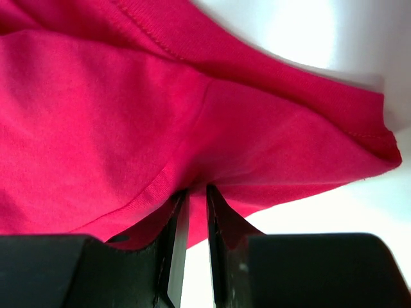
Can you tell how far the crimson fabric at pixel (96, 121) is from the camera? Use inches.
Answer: 4.6 in.
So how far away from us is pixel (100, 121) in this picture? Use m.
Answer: 0.118 m.
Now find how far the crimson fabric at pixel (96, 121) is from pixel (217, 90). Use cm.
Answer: 5.8 cm.
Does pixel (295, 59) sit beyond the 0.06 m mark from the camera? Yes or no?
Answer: Yes.
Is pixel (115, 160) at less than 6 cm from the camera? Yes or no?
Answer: No.
